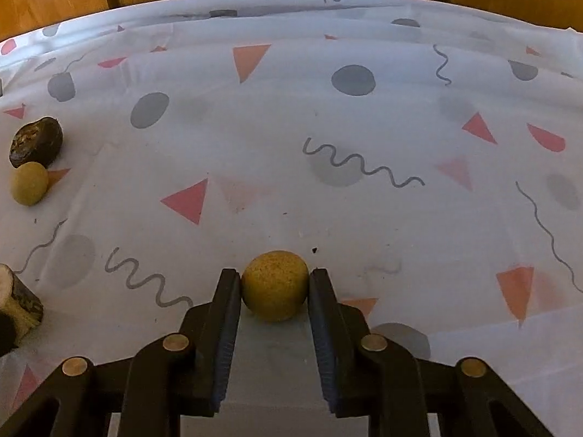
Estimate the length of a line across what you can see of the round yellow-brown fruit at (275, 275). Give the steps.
Physical size ~ 2.7 cm
Opposite edges: (275, 250), (275, 322)
Size in the image = 322 - 250 = 72 px
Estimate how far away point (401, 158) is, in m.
0.17
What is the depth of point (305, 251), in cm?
14.2
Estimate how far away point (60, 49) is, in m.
0.33
